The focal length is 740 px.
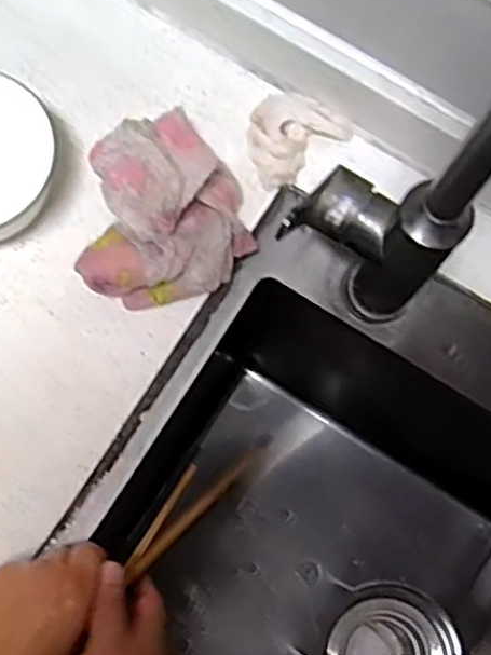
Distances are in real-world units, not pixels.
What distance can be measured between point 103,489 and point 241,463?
0.772 ft

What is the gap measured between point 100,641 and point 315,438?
14.38 inches

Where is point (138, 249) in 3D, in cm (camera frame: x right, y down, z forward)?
(-7.2, -5.1, 50.2)

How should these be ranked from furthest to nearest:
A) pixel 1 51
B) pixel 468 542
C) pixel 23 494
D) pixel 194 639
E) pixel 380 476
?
pixel 468 542 > pixel 380 476 > pixel 194 639 > pixel 1 51 > pixel 23 494

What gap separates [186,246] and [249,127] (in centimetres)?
11.5

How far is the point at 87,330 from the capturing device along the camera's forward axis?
51.8 centimetres

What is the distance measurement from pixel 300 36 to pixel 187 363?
239 mm

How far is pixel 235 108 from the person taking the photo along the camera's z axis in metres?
0.578

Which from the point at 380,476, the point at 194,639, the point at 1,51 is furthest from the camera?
the point at 380,476

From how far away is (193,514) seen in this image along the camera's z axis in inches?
18.98

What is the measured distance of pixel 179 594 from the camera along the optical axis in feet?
2.178

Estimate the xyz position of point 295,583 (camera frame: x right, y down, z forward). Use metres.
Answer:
(0.047, 0.243, 0.684)

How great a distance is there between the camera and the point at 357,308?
543 mm

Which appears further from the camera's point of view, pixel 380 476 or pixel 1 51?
pixel 380 476

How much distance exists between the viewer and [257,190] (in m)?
0.563

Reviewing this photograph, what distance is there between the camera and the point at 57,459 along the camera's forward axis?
48.8cm

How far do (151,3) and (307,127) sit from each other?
0.168 meters

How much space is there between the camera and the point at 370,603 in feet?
2.240

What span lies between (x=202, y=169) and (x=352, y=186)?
10.3 cm

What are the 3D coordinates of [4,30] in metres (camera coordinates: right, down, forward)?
(-0.189, -0.228, 0.594)

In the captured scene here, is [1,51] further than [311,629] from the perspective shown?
No

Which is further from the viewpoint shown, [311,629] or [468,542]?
[468,542]

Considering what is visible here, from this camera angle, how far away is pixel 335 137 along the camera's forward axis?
1.883 feet
